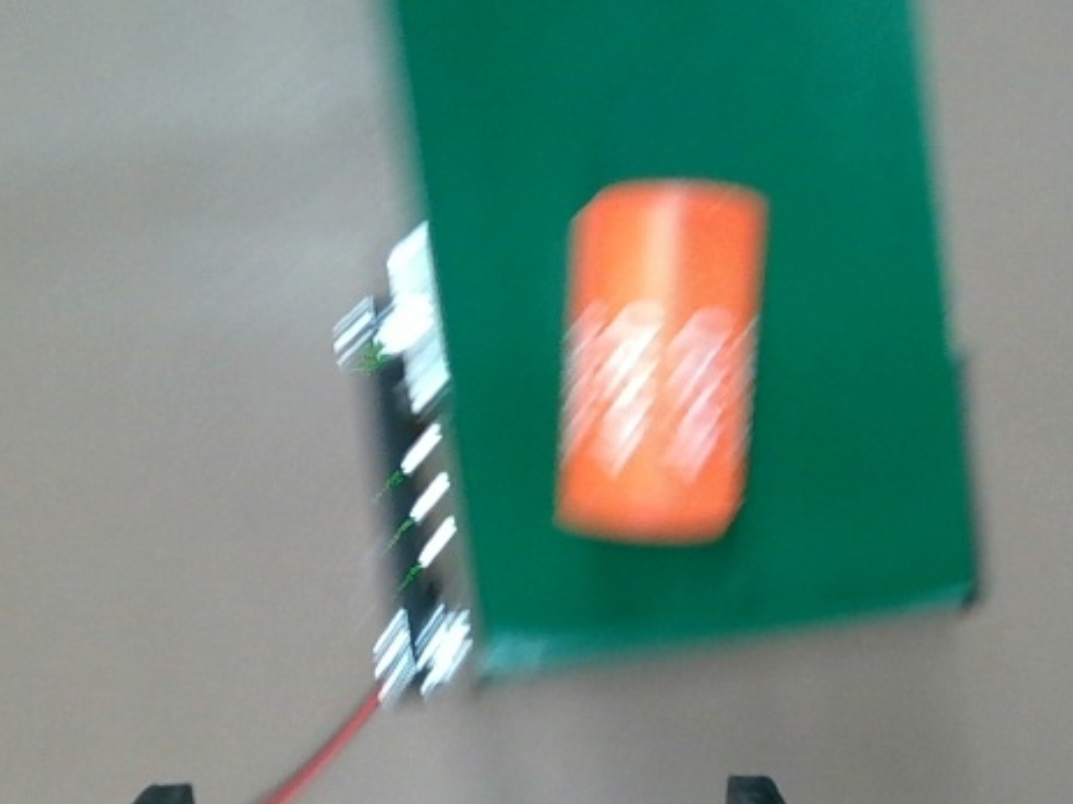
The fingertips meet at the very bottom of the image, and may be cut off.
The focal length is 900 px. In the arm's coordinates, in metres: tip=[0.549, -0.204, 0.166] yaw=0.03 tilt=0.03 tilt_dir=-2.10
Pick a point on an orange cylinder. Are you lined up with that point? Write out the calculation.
Orange cylinder: pixel (663, 253)
Where the gripper would land: (496, 629)
Error right in the picture ~ 0.046 m
Error up in the picture ~ 0.106 m
Picture right, in the arm's axes = (cos(yaw), sin(yaw)) = (cos(0.03), sin(0.03)) = (1.000, 0.030)
Picture up, in the arm's axes = (-sin(yaw), cos(yaw)) = (-0.030, 1.000)
Move = error right * picture right + error up * picture up = 0.046 * (1.000, 0.030) + 0.106 * (-0.030, 1.000) = (0.043, 0.107) m
Target = tip + move = (0.549, -0.204) + (0.043, 0.107) = (0.592, -0.097) m
Distance to move = sqrt(0.043**2 + 0.107**2) = 0.115 m
Lined up (within 0.02 m)? 0.115 >= 0.02, so no
